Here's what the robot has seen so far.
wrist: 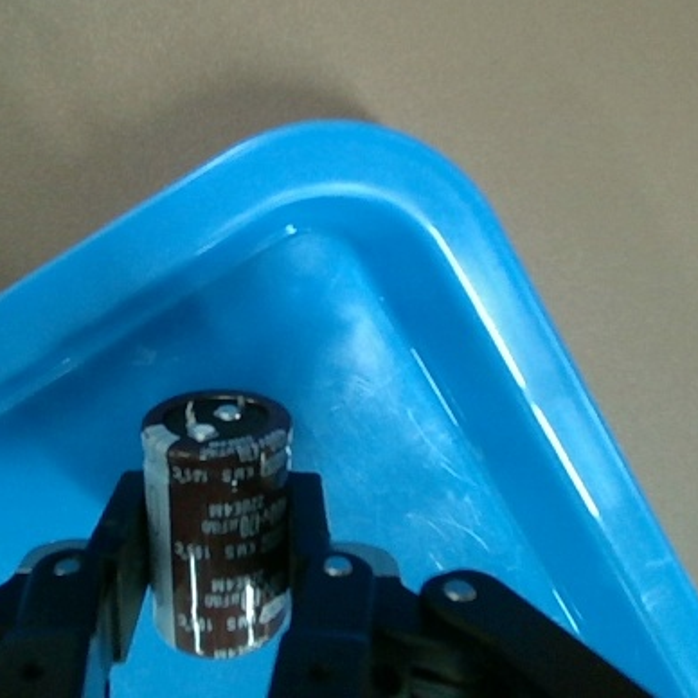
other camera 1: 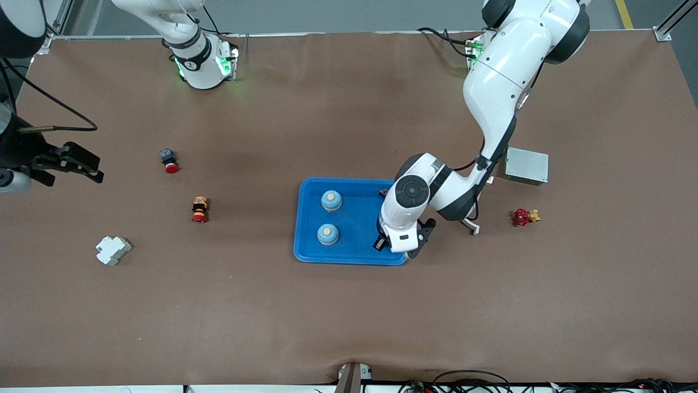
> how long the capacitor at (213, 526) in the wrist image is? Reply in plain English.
About 5 cm, I think.
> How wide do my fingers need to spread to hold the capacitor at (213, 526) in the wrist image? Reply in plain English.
Best guess: 3 cm.
